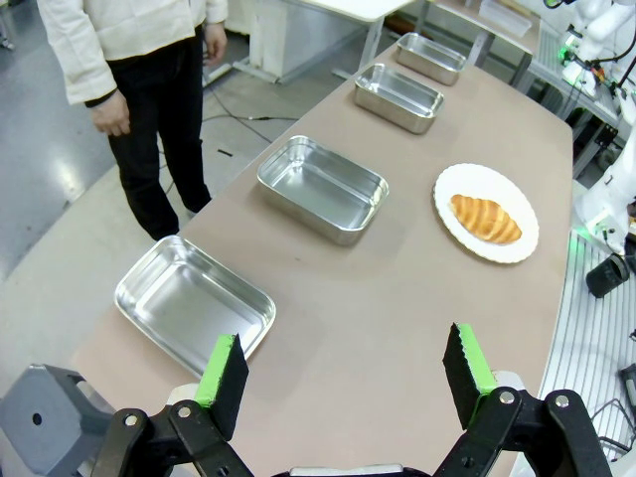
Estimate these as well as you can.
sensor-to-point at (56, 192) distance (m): 1.554
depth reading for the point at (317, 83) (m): 2.240
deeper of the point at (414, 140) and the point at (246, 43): point at (246, 43)
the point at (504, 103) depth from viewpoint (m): 0.863
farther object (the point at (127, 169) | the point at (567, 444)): point at (127, 169)
